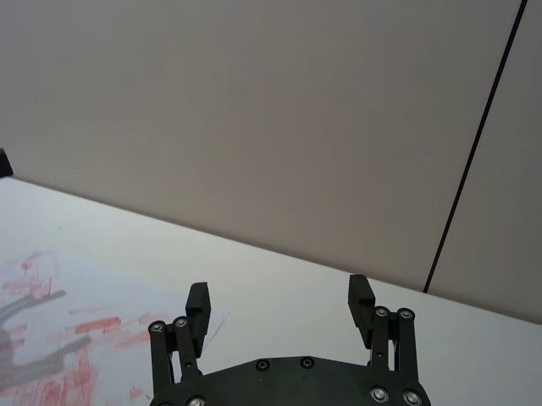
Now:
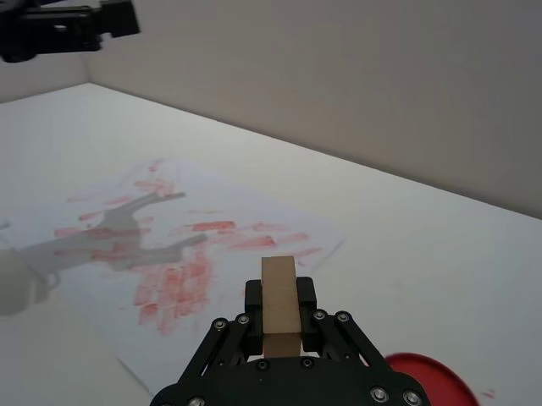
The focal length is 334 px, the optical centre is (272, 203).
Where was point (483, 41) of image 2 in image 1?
[316, 154]
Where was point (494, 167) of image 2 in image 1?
[338, 242]
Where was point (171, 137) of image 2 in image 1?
[47, 225]
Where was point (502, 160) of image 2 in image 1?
[342, 237]
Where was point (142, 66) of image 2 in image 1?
[10, 146]
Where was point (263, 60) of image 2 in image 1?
[143, 152]
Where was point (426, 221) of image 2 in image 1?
[291, 292]
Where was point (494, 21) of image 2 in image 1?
[320, 141]
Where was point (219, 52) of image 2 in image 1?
[99, 141]
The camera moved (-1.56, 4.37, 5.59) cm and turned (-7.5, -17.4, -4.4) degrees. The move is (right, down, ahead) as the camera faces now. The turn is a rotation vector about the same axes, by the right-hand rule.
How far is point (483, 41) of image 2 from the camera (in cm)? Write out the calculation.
In image 1: (316, 154)
Lens distortion: small
Without the rotation = (316, 154) rotated by (7.5, 17.4, 4.4) degrees = (436, 109)
Parallax in y = 109 - 41 = 68 px
Pixels from centre = 109 - 203 = -94 px
Depth = (focal length * move down - pixels from centre * move ahead) / parallax = (334 * 4.37 - (-94) * 5.59) / 68 = (1459.58 - (-525.46)) / 68 = 1985.04 / 68 = 29.2 cm
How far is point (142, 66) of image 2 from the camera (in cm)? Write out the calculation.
In image 1: (10, 146)
Lens distortion: small
Without the rotation = (10, 146) rotated by (7.5, 17.4, 4.4) degrees = (146, 99)
Parallax in y = 99 - 66 = 33 px
Pixels from centre = 99 - 203 = -104 px
Depth = (focal length * move down - pixels from centre * move ahead) / parallax = (334 * 4.37 - (-104) * 5.59) / 33 = (1459.58 - (-581.36)) / 33 = 2040.94 / 33 = 61.8 cm
